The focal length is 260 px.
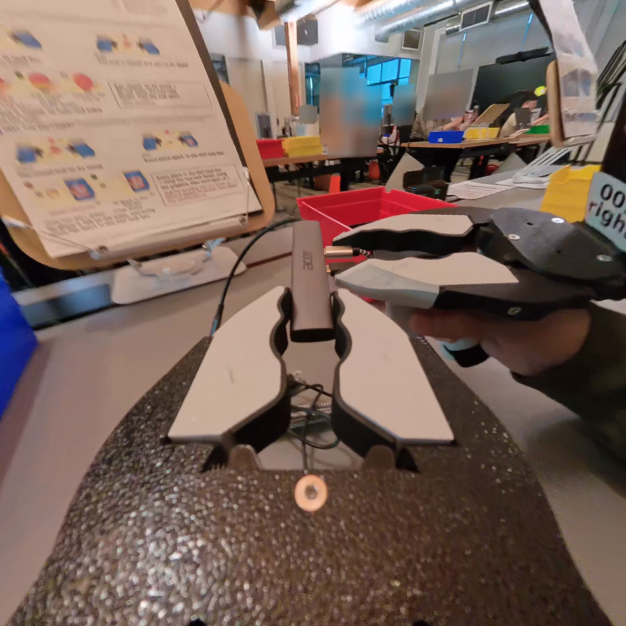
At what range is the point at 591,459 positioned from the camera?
19.9cm

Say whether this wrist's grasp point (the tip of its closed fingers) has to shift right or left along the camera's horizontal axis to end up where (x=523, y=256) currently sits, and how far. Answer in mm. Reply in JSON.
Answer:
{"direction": "right", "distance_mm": 115}

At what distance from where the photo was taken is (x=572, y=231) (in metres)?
0.156

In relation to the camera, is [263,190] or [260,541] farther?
[263,190]

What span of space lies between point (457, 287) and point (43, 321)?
21.45 inches

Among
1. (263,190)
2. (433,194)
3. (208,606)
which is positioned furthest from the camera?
(433,194)

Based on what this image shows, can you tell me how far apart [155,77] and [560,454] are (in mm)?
631

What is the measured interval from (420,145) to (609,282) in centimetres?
345.4

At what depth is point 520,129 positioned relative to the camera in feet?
11.995

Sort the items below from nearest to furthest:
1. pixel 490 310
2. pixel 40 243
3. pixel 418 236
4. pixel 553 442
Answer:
pixel 490 310 < pixel 418 236 < pixel 553 442 < pixel 40 243

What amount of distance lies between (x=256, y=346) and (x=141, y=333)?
35.0 cm

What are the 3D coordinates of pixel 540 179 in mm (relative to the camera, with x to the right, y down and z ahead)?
(850, -500, 980)

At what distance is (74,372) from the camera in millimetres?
306

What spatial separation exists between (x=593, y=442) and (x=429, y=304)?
0.206 m

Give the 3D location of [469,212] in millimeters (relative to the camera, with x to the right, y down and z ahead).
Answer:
(109, -70, 182)

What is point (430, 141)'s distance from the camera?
9.566 ft

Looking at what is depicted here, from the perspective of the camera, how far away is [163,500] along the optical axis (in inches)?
1.88

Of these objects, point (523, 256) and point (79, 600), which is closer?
point (79, 600)

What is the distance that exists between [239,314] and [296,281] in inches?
1.88

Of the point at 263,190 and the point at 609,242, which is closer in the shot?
the point at 609,242

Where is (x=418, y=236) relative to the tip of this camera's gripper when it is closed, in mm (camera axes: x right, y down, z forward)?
(69, -39, 28)

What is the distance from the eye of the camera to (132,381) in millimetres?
289

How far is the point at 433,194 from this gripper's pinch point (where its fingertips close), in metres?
0.777

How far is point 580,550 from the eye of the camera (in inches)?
6.21

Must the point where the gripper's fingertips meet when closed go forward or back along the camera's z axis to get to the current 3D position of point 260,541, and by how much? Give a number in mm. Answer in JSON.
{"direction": "back", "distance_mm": 100}

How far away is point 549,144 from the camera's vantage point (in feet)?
10.467

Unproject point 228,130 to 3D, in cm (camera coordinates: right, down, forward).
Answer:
(-13.6, -29.3, 42.3)
